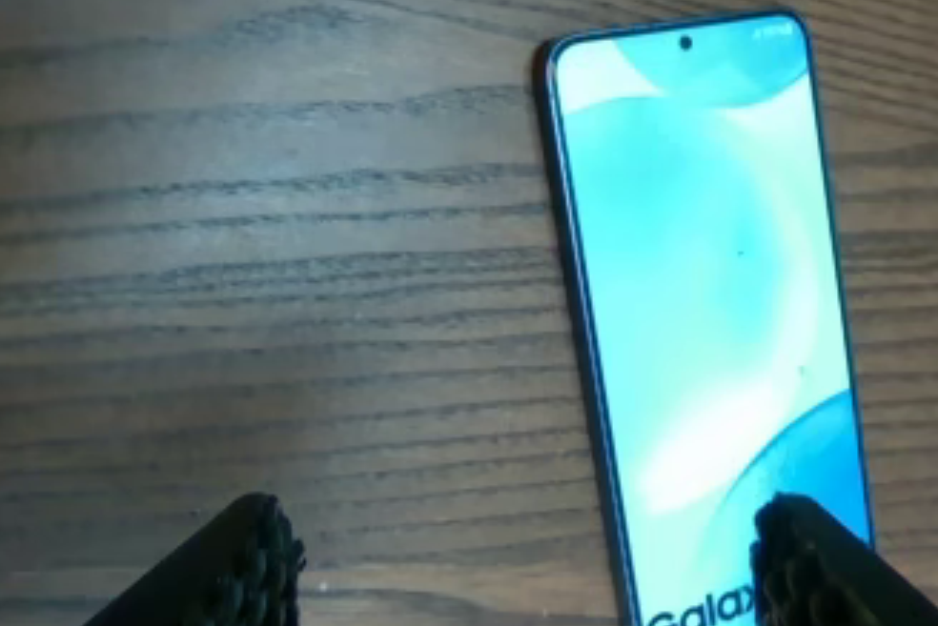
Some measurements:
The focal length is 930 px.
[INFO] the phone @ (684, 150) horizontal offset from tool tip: 4.5 cm to the right
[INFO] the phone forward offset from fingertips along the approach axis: 13.9 cm
